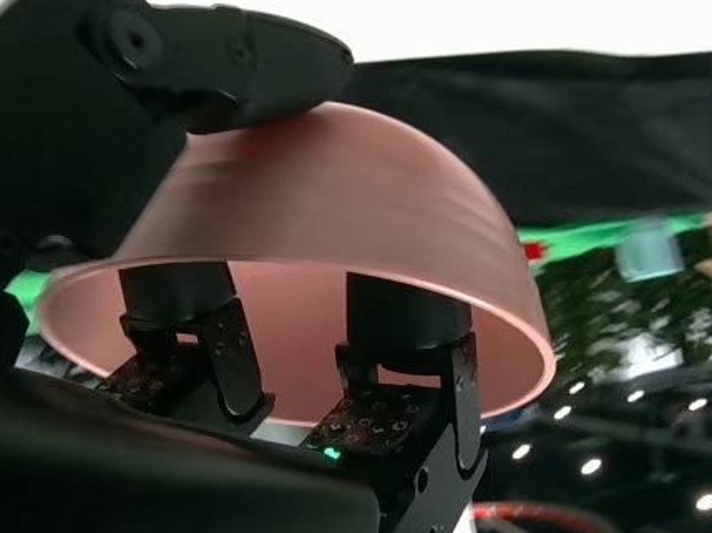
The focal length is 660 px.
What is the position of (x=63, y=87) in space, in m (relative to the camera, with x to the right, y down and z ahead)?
(-0.033, -0.020, 0.077)

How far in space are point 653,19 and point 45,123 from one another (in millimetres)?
523

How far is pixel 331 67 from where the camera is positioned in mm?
115

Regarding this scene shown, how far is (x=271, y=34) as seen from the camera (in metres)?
0.103

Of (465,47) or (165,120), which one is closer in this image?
(165,120)

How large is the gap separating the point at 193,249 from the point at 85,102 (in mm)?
31

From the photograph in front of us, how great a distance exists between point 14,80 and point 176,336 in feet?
0.203

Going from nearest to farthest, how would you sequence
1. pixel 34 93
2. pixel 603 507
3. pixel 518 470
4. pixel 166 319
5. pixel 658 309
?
pixel 34 93 < pixel 166 319 < pixel 658 309 < pixel 603 507 < pixel 518 470

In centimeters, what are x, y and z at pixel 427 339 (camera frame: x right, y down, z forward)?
(1.3, 1.3, 11.5)

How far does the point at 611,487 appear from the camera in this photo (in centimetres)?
482.6

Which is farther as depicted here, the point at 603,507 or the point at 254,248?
the point at 603,507

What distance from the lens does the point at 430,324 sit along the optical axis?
116 mm

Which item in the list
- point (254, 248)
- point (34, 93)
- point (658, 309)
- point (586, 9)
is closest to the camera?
point (34, 93)

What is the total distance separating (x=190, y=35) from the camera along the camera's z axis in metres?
0.090

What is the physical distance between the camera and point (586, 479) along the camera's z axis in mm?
4936

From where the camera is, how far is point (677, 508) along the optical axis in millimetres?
4260

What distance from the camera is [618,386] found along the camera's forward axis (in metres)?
4.789

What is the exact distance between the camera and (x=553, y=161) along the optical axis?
89.5 centimetres

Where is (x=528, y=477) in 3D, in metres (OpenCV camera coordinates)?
(1.423, 1.740, 5.223)

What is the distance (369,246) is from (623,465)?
17.417 feet

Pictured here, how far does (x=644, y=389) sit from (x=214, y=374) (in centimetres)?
510.9

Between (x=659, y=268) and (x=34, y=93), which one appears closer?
(x=34, y=93)

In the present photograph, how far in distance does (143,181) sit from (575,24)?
0.467 meters
